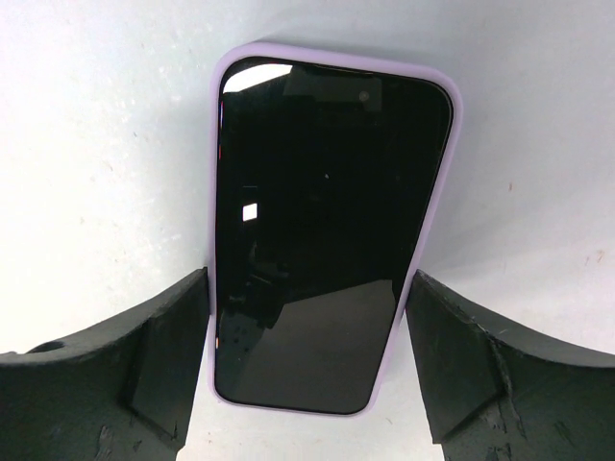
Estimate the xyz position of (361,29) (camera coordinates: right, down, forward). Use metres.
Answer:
(0.015, -0.061, 0.112)

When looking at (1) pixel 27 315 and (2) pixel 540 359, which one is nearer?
(2) pixel 540 359

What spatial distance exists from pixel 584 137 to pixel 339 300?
10.3 cm

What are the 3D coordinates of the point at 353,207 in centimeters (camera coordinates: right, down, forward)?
(1.4, -0.8, 12.4)

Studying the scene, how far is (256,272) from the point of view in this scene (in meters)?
0.134

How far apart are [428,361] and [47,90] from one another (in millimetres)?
147

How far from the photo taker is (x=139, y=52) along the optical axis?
0.113m

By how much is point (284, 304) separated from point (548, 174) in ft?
0.350

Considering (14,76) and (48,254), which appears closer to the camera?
(14,76)

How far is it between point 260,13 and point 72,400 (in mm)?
107

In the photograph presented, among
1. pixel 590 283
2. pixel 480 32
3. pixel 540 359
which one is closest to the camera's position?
pixel 540 359

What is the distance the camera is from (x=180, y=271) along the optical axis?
0.149 m

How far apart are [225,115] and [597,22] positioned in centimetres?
11.6

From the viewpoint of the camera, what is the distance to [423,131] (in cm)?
11.3

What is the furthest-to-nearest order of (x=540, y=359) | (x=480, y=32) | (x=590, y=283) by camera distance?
1. (x=590, y=283)
2. (x=480, y=32)
3. (x=540, y=359)

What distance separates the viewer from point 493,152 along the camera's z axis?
0.426ft

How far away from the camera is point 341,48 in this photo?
0.114 metres

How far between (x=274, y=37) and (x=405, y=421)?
0.612 ft

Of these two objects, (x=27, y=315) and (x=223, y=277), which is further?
(x=27, y=315)

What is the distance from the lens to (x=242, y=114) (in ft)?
0.366

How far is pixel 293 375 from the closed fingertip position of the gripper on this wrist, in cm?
4.3

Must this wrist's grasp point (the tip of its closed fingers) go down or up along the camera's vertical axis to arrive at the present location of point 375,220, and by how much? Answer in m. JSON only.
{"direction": "up", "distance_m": 0.021}

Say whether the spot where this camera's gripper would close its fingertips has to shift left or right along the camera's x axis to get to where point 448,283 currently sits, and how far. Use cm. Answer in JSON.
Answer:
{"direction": "right", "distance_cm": 5.8}

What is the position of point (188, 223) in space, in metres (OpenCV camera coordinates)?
(-0.046, -0.004, 0.140)

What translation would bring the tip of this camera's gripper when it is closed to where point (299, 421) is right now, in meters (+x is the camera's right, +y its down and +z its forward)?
(-0.005, 0.080, 0.042)

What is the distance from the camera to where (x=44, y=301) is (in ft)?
0.506

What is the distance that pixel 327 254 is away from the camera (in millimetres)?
131
